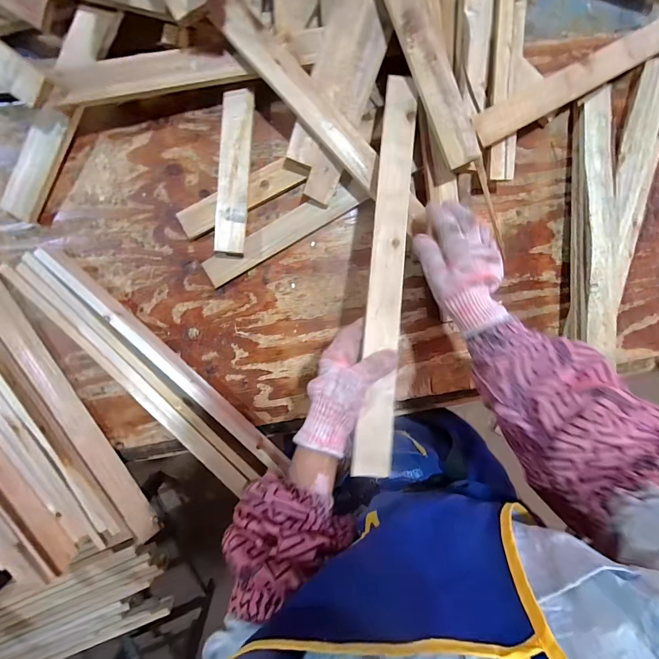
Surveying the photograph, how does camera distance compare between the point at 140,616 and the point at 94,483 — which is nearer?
the point at 94,483

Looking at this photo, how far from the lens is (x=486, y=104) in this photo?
44.9 cm

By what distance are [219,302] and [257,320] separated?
0.200ft

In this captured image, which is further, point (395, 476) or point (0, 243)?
point (0, 243)

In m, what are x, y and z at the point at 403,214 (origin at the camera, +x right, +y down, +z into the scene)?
(0.090, -0.141, 0.417)

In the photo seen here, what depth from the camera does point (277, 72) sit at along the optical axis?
41.8 centimetres

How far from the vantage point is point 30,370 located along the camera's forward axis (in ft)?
1.58

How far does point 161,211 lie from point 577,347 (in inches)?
21.44

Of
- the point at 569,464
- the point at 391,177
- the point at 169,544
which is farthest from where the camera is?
the point at 169,544

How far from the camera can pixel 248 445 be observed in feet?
1.64

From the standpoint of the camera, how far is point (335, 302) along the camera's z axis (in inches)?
20.60

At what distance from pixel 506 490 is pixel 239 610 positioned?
32.3 centimetres

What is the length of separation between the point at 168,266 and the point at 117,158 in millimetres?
160

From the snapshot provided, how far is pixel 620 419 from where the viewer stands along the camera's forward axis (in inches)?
11.92

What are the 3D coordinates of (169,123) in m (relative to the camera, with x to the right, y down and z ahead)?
(-0.221, -0.284, 0.473)

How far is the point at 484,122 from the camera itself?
43.5 centimetres

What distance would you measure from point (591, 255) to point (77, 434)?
0.78m

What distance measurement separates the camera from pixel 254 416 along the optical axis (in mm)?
539

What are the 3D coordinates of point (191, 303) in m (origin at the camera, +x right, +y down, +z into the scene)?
(-0.207, -0.040, 0.512)

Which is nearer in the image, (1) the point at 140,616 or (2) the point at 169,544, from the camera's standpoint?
(1) the point at 140,616

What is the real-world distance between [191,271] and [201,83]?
9.58 inches

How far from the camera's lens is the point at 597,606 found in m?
0.17

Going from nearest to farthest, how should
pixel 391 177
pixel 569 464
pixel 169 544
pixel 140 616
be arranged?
pixel 569 464 → pixel 391 177 → pixel 140 616 → pixel 169 544
